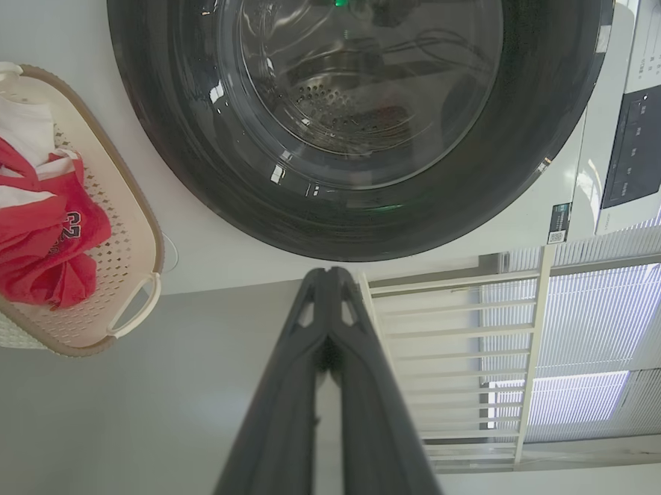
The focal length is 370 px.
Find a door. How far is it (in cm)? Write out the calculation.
Position in the image: (520, 145)
Opposite edges: (134, 109), (583, 109)
Apparent size = 583 - 134 = 449 px
Real size ≈ 45.3 cm
Distance = focal length × real size / apparent size = 370 × 45.3 / 449 = 37.3 cm
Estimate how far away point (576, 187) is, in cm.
43.5
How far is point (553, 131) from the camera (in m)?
0.358
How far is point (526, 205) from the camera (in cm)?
45.1
